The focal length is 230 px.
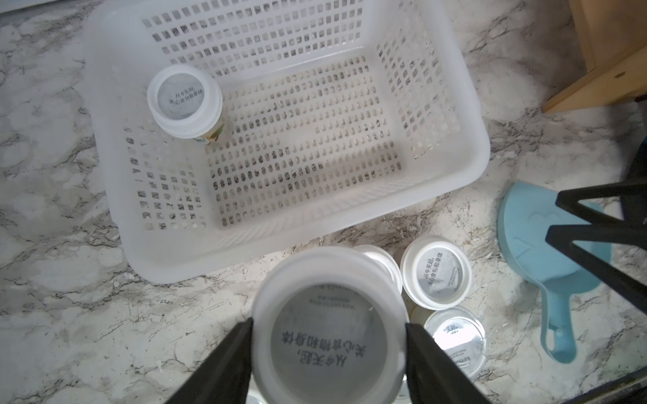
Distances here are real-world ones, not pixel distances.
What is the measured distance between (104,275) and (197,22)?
311 mm

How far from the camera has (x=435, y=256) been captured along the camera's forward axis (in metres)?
0.23

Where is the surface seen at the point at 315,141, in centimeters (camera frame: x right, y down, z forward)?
(-1.4, -8.5, 31.7)

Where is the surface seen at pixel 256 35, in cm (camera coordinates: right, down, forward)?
(-8.7, -19.9, 28.2)

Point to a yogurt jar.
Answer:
(329, 279)

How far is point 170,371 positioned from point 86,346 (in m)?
0.11

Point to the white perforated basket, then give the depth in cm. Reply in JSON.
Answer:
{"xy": [469, 133], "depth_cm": 21.5}

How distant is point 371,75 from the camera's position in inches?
13.15

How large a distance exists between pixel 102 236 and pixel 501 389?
0.55 m

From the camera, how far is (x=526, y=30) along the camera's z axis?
35.6 cm

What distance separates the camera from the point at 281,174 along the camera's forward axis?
1.017ft

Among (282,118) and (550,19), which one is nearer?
(282,118)

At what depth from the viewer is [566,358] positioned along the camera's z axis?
26.0cm

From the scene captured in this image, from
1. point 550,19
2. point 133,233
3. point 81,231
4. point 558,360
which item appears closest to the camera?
point 133,233

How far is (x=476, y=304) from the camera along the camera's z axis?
306mm

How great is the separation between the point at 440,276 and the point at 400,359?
0.18 meters

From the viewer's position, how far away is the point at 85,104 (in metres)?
0.31

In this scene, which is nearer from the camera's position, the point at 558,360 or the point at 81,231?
the point at 558,360

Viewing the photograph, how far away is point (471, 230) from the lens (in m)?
0.32
